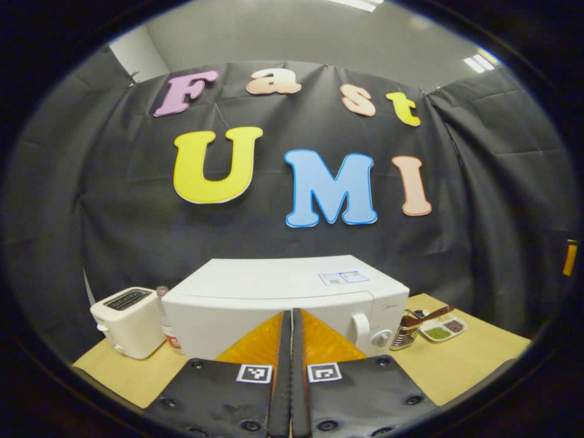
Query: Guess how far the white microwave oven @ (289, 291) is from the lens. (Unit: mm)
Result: 302 mm.
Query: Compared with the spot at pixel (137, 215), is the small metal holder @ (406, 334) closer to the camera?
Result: Yes.
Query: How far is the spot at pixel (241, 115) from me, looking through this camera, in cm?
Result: 67.0 cm.
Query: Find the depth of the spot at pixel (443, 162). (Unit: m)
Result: 0.811 m.
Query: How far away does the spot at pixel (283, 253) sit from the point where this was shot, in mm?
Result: 674 mm.
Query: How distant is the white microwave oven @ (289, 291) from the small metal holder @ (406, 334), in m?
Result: 0.361 m.
